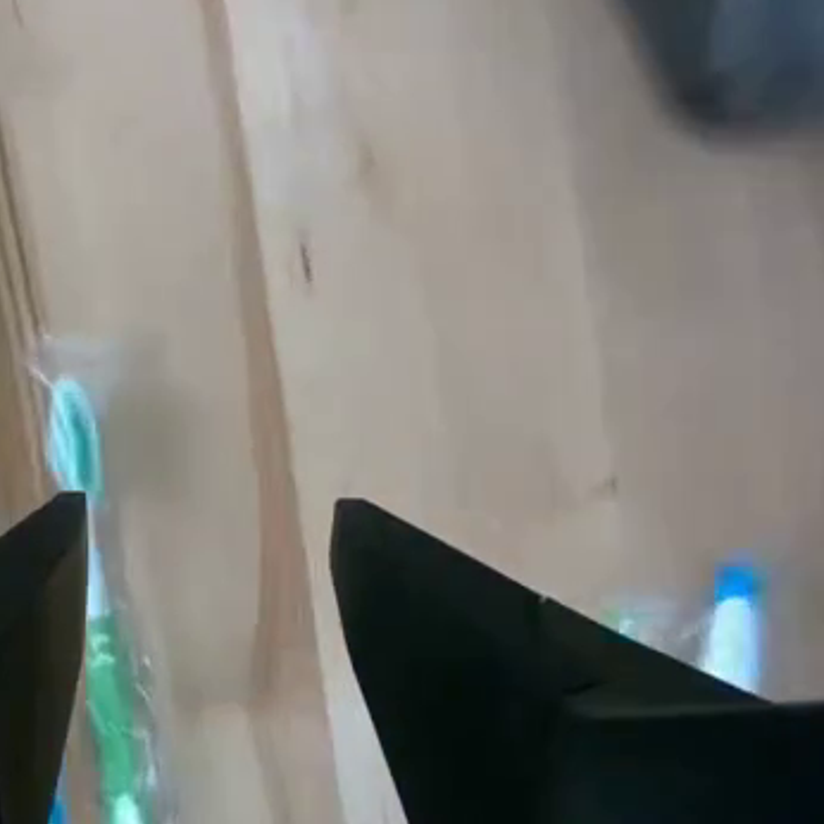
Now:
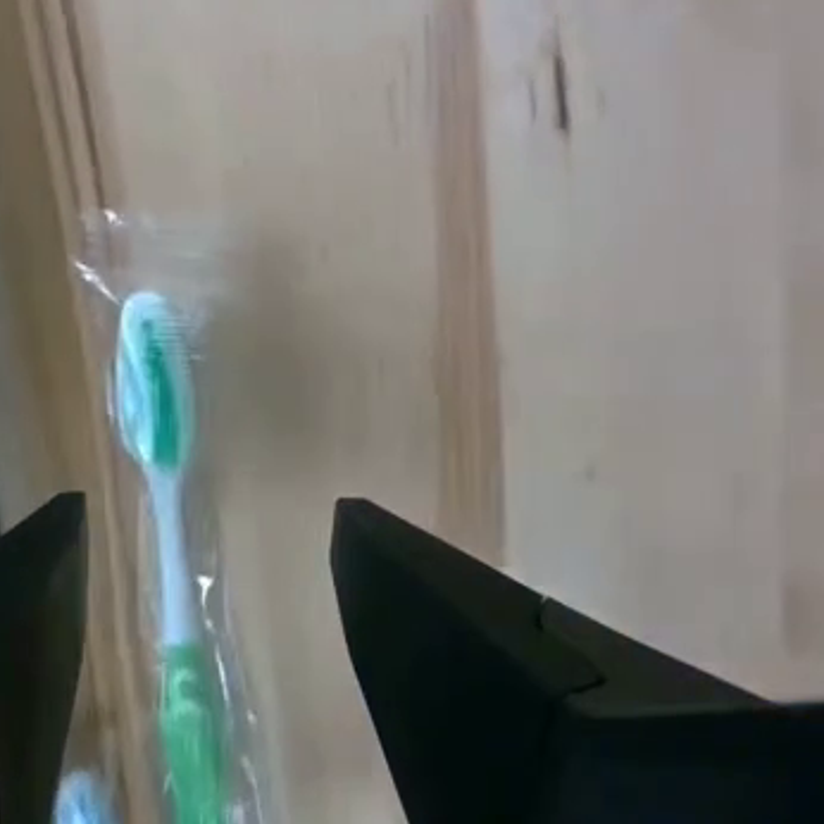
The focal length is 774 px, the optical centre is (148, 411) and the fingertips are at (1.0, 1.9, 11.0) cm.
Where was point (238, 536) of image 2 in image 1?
[132, 538]
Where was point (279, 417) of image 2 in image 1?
[157, 458]
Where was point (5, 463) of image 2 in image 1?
out of view
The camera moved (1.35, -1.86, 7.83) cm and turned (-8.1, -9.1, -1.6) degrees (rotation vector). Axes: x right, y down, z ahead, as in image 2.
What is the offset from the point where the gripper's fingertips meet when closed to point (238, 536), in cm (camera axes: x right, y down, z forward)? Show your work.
Same point in image 1: (132, 538)
Lens distortion: small
Without the rotation = (132, 538) rotated by (8.1, 9.1, 1.6) degrees = (253, 429)
Disparity in y = 429 - 536 = -107 px
Pixels from centre = 429 - 411 = 18 px
Depth = (focal length * move down - pixels from centre * move ahead) / disparity = (774 * (-1.86) - 18 * 7.83) / (-107) = (-1439.64 - 140.94) / (-107) = -1580.58 / (-107) = 14.8 cm
Right of the camera = (x - centre x) * depth / focal length = (238 - 148) * 14.8 / 774 = 1.7 cm
Down from the camera = (y - centre y) * depth / focal length = (536 - 411) * 14.8 / 774 = 2.4 cm
Offset = (right, down, depth) - fingertips = (1.7, 2.4, 14.8) - (1.0, 1.9, 11.0) = (0.7, 0.5, 3.8) cm
Would the fingertips close on that exact spot? no
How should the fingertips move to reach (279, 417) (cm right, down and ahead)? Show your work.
Same point in image 1: (157, 458)
Lens distortion: small
Without the rotation = (157, 458) rotated by (8.1, 9.1, 1.6) degrees = (282, 350)
Disparity in y = 350 - 417 = -67 px
Pixels from centre = 350 - 411 = -61 px
Depth = (focal length * move down - pixels from centre * move ahead) / disparity = (774 * (-1.86) - (-61) * 7.83) / (-67) = (-1439.64 - (-477.63)) / (-67) = -962.01 / (-67) = 14.4 cm
Right of the camera = (x - centre x) * depth / focal length = (279 - 148) * 14.4 / 774 = 2.4 cm
Down from the camera = (y - centre y) * depth / focal length = (417 - 411) * 14.4 / 774 = 0.1 cm
Offset = (right, down, depth) - fingertips = (2.4, 0.1, 14.4) - (1.0, 1.9, 11.0) = (1.4, -1.8, 3.4) cm
Would the fingertips close on that exact spot? no
